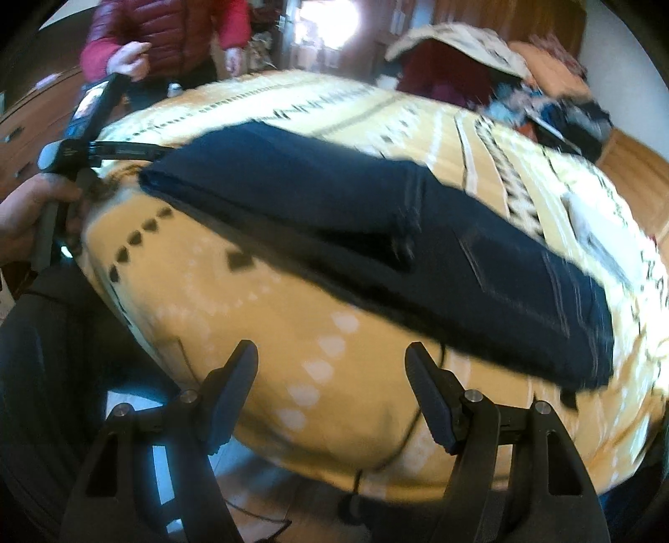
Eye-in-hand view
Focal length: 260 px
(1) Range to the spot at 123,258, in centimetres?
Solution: 15.7 cm.
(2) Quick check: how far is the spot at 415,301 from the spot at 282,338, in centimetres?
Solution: 9.5 cm.
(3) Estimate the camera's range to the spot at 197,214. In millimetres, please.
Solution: 194 mm.
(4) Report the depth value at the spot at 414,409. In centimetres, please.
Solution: 13.8 cm.
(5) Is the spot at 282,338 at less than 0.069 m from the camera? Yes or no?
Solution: No.
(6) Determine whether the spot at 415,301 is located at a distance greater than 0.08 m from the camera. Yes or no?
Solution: Yes.
